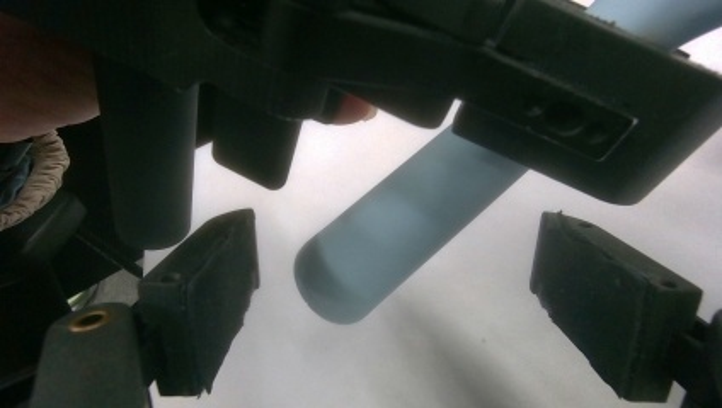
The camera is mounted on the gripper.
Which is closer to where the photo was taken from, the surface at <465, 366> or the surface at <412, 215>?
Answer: The surface at <412, 215>.
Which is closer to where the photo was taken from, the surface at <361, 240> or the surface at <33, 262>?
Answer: The surface at <361, 240>.
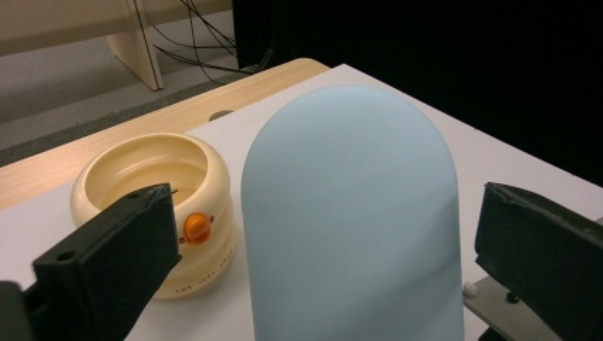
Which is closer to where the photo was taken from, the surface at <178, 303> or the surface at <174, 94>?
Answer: The surface at <178, 303>.
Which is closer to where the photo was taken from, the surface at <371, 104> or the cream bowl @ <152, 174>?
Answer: The surface at <371, 104>.
